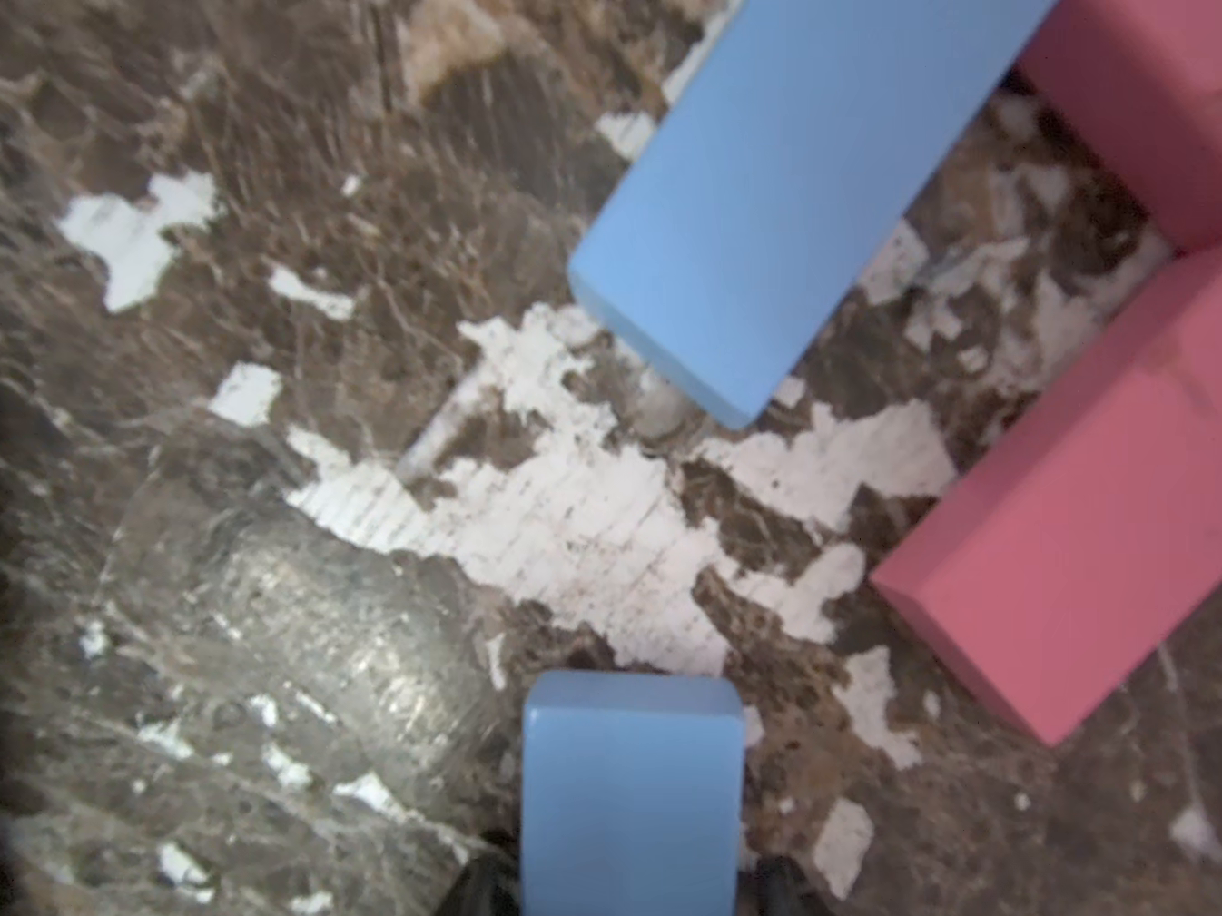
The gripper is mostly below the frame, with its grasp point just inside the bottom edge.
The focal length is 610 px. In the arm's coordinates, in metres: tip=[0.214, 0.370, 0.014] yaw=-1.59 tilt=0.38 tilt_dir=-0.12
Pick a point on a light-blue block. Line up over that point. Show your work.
Light-blue block: at (631, 773)
Spot straight below the gripper: (631, 894)
Error right in the picture ≈ 0.000 m
Error up in the picture ≈ 0.024 m
Picture right, in the arm's axes = (cos(yaw), sin(yaw)) = (cos(-1.59), sin(-1.59)) = (-0.019, -1.000)
Picture up, in the arm's axes = (-sin(yaw), cos(yaw)) = (1.000, -0.019)
Move = error right × picture right + error up × picture up = 0.000 × (-0.019, -1.000) + 0.024 × (1.000, -0.019) = (0.024, 0.000) m
Goal = tip + move = (0.214, 0.370) + (0.024, 0.000) = (0.238, 0.370) m
Distance to move = √(0.024² + 0.000²) = 0.024 m
Lined up before moving (within 0.02 m)? 0.024 ≥ 0.02, so no
